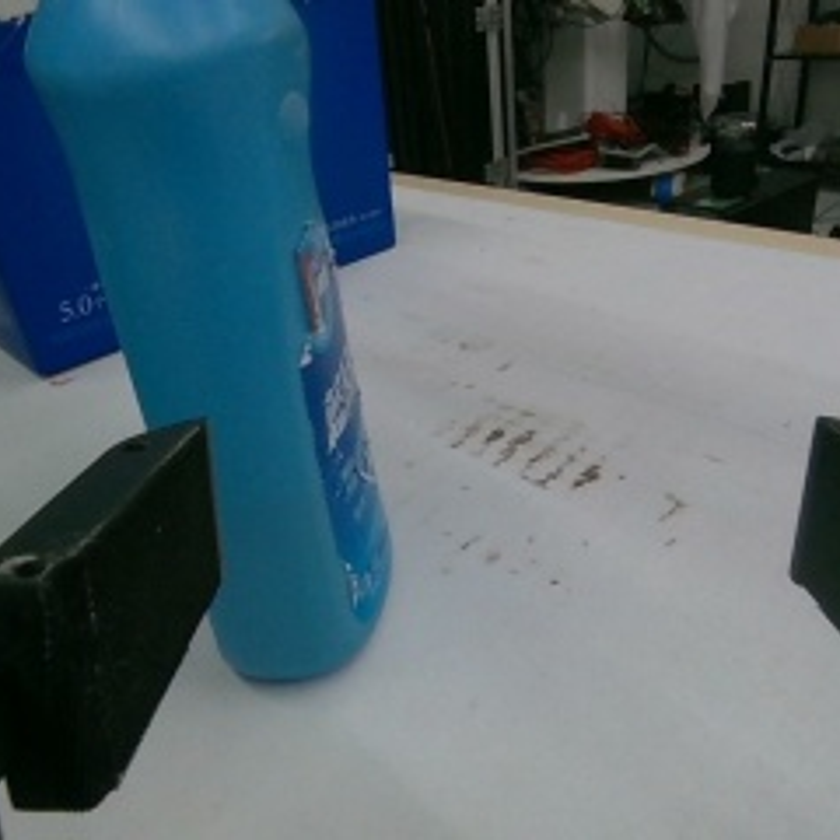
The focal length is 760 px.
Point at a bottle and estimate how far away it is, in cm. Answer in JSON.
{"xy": [166, 78], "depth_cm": 13.2}
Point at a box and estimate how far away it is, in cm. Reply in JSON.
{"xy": [820, 40], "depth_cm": 263.7}
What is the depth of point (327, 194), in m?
0.472
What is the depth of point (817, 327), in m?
0.361
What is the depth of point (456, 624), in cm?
21.8
